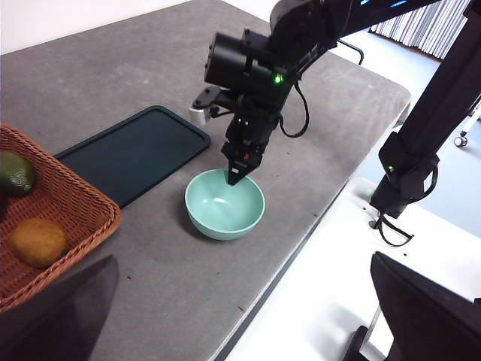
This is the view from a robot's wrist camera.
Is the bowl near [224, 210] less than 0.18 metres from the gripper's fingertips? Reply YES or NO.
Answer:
NO.
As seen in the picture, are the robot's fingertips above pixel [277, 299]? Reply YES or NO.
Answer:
YES.
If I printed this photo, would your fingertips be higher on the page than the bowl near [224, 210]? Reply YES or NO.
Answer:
NO.
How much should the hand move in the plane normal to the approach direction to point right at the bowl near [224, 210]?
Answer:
Left 0.038 metres / down 0.174 metres.
